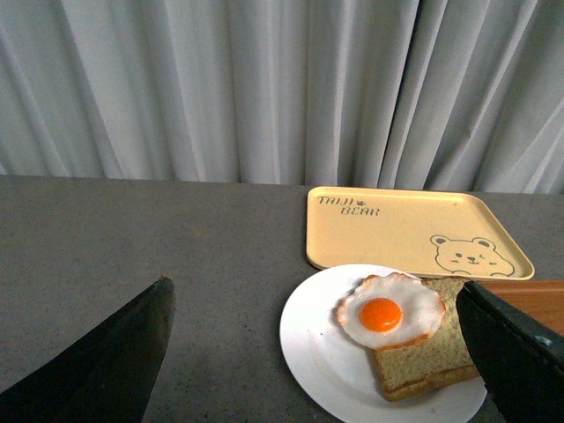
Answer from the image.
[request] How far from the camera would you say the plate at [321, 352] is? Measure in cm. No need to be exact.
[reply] 36 cm
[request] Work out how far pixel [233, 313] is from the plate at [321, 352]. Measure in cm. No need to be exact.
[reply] 11 cm
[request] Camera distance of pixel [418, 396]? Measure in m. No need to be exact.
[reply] 0.31 m
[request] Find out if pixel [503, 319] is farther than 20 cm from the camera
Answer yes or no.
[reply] No
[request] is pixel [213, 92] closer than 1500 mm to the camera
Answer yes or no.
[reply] Yes
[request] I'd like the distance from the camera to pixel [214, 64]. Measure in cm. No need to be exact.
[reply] 59 cm
